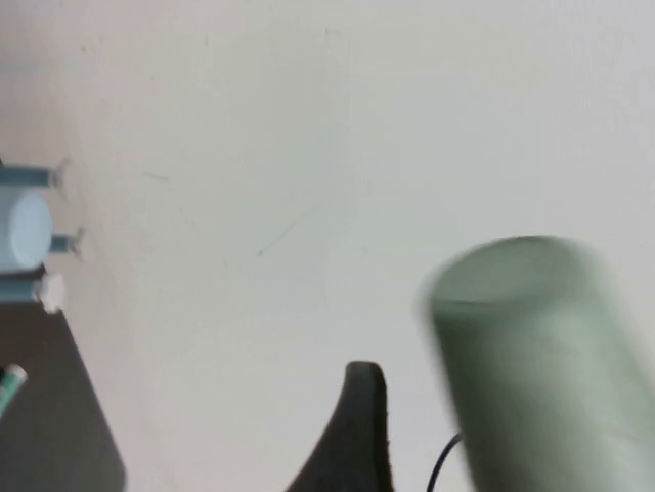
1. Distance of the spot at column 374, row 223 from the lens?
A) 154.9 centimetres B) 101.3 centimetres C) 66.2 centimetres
C
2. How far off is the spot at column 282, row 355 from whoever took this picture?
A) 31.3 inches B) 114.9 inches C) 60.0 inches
A
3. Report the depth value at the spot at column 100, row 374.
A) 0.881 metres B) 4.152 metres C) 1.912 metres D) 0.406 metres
A
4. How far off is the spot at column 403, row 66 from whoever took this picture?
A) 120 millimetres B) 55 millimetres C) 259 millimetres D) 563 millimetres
D
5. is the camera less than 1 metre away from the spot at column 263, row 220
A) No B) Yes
B
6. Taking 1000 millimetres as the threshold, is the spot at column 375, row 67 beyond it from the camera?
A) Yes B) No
B
